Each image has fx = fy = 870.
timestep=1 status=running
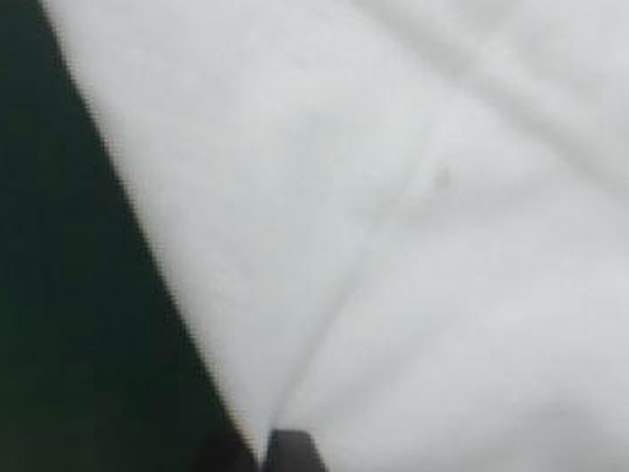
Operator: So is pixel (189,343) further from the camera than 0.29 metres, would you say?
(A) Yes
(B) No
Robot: B
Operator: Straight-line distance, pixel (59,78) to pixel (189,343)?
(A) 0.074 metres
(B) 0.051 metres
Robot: B
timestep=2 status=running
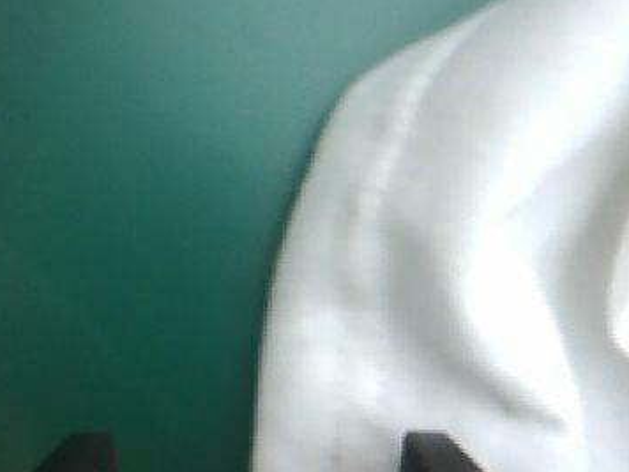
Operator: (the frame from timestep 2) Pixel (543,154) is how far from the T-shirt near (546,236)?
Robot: 0.016 metres
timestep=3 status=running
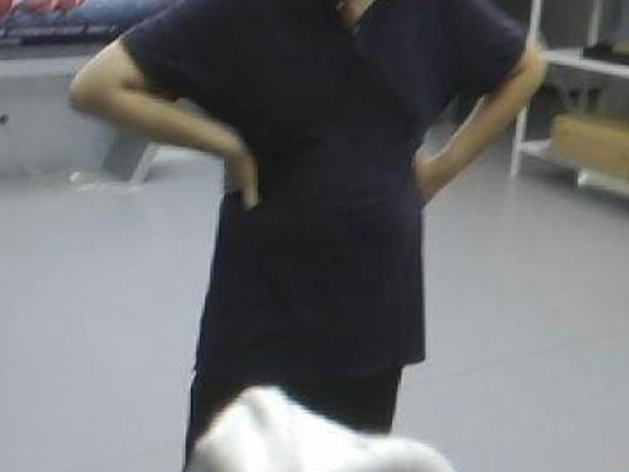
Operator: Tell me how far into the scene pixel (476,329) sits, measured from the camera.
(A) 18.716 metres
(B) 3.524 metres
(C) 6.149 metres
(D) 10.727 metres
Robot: B
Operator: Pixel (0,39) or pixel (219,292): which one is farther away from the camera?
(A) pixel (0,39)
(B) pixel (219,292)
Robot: A
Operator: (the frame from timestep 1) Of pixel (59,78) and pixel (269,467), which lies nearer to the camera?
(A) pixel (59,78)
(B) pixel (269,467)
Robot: B
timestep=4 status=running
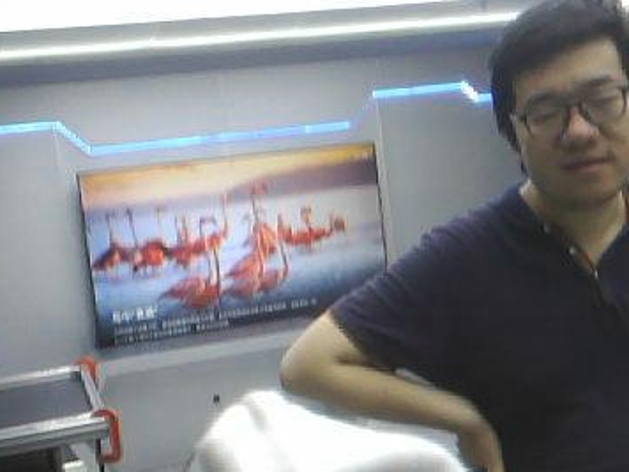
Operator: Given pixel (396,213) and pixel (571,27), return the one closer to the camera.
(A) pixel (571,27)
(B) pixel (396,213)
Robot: A
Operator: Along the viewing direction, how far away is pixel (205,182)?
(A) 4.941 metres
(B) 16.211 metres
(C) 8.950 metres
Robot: A
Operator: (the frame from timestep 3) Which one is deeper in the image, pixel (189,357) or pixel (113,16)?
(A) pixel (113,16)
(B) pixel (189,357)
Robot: A
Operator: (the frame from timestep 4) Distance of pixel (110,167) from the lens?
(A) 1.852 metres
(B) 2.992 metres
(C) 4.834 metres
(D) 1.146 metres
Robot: C
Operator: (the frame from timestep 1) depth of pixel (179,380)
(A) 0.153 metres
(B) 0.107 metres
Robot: A
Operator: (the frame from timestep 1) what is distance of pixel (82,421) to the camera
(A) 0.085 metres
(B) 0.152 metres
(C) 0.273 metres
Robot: B
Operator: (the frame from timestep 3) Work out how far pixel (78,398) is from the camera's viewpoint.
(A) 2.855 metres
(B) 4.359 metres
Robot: A
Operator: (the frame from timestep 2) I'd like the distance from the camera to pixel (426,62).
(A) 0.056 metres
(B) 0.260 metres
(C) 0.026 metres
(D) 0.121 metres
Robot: D
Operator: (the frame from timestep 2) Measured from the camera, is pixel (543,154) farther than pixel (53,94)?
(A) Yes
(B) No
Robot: B
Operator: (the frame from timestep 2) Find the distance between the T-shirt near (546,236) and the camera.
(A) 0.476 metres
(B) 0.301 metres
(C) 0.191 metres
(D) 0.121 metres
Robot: D
